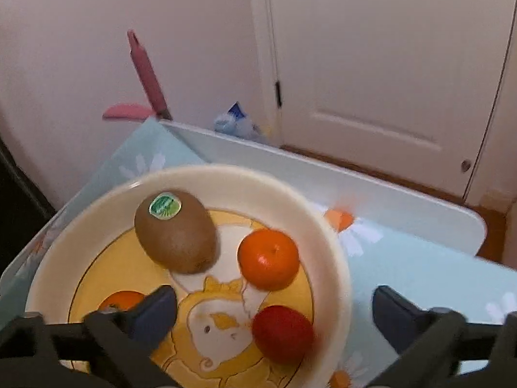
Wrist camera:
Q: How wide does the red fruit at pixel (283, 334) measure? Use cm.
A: 3.0 cm.
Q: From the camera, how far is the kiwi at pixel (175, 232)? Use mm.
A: 215 mm.
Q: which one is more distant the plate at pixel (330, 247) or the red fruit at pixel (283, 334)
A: The plate.
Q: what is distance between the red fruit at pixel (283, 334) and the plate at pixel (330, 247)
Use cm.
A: 5.7 cm.
